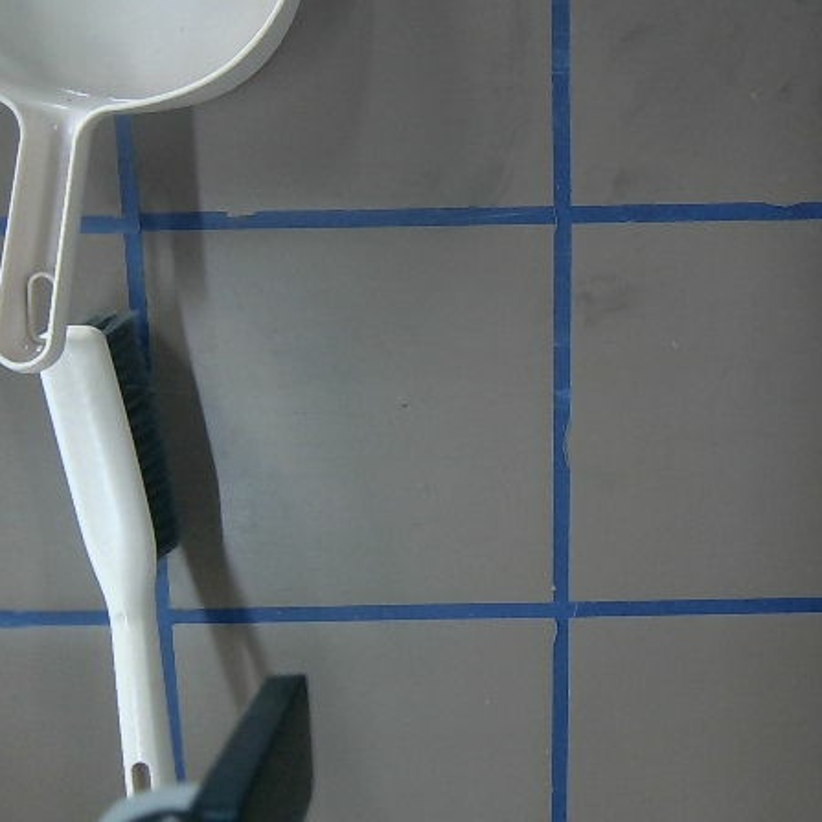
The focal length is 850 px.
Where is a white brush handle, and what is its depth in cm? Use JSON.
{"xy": [87, 412], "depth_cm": 44.3}
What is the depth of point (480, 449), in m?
0.51
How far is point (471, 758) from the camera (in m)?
0.54
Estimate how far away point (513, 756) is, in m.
0.54
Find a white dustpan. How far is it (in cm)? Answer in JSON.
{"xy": [76, 32], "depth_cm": 46.1}
